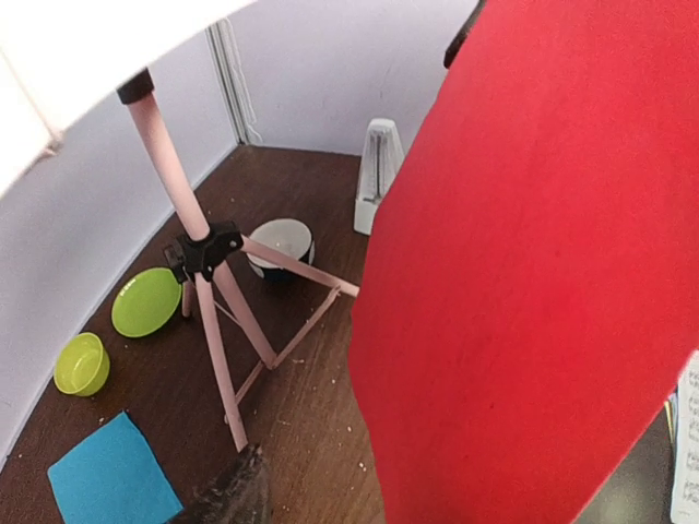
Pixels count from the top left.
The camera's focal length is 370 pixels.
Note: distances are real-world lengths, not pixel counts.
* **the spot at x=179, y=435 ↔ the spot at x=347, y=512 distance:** 0.26 meters
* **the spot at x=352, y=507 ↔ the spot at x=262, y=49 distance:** 0.94 meters
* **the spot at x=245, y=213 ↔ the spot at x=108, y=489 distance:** 0.58 meters
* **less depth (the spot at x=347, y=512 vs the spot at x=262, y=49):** the spot at x=347, y=512
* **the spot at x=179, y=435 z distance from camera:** 0.45 meters
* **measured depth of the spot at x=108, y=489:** 0.38 meters
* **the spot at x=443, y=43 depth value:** 0.63 meters
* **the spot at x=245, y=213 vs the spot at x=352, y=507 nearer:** the spot at x=352, y=507
